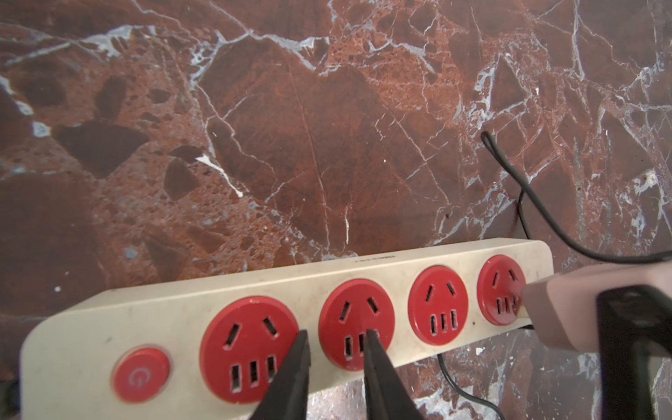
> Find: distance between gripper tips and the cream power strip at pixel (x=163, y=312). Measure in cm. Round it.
6cm away.
